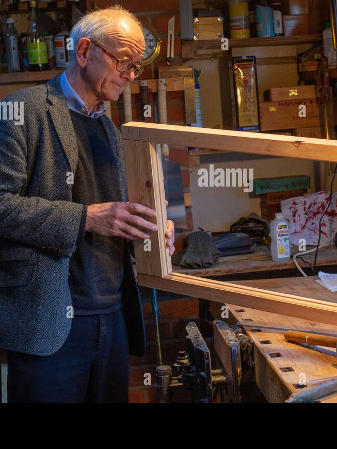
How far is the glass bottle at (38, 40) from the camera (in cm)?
289.3
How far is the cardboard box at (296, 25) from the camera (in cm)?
309.2
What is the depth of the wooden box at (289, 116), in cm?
308.6
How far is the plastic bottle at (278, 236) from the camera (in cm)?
275.4
